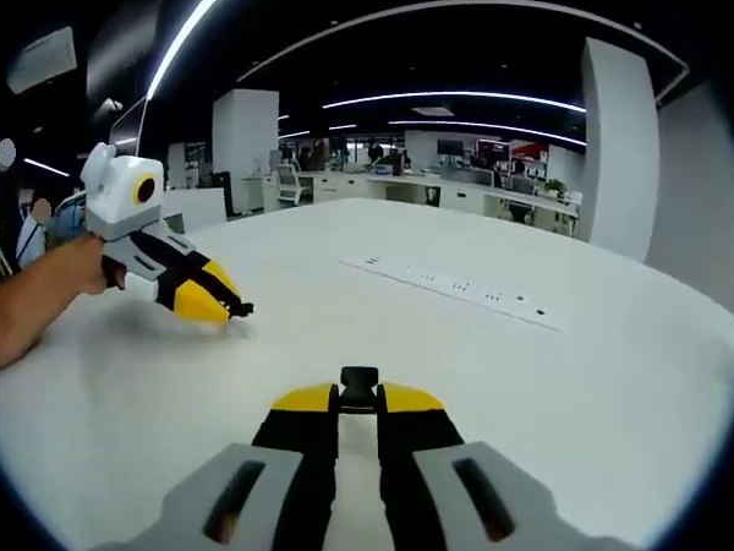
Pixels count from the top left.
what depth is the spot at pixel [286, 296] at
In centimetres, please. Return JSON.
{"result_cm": 27.9}
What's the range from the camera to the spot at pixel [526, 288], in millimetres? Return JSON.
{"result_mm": 304}
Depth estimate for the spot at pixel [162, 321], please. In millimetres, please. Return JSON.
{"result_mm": 214}
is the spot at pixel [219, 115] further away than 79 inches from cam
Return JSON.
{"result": true}
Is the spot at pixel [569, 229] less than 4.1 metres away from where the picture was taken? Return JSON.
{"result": true}
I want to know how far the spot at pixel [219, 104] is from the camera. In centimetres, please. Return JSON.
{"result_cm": 365.3}
